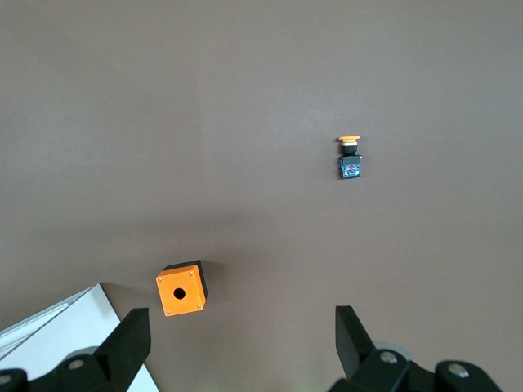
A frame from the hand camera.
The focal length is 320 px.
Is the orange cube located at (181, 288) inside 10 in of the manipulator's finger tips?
no
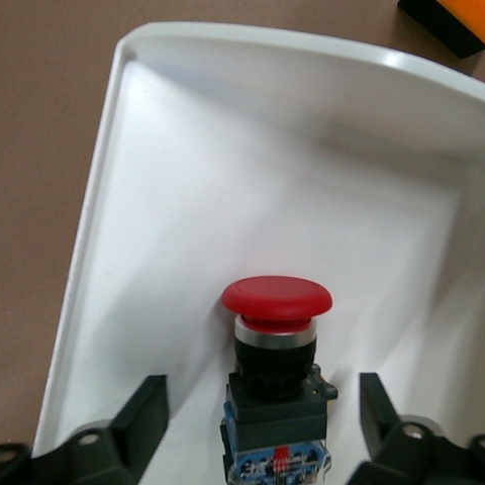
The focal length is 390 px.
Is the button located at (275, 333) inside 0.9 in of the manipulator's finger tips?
no
